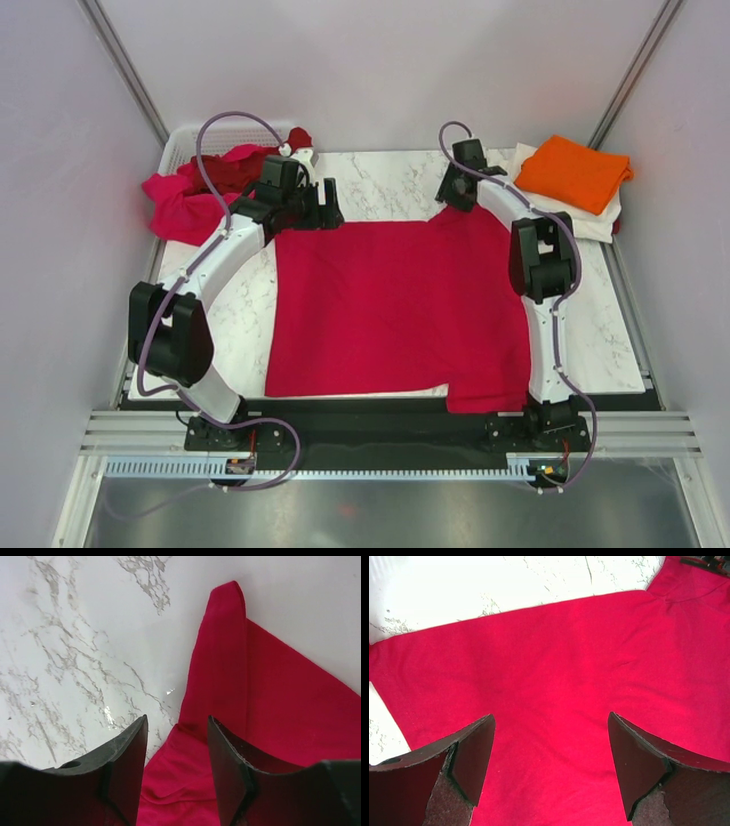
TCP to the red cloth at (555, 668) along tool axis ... 14 centimetres
